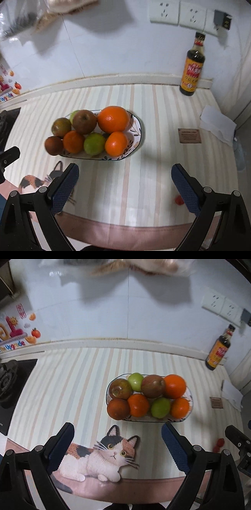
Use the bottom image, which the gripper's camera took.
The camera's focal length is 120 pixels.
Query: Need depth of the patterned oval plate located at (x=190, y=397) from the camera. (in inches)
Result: 13.6 in
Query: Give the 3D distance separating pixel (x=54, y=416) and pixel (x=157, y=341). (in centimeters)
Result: 47.9 cm
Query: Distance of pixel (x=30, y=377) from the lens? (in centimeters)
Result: 40.3 cm
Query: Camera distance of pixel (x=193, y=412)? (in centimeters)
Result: 34.4 cm
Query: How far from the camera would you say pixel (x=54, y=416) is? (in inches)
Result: 12.7 in
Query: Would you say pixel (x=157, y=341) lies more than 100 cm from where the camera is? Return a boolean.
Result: false
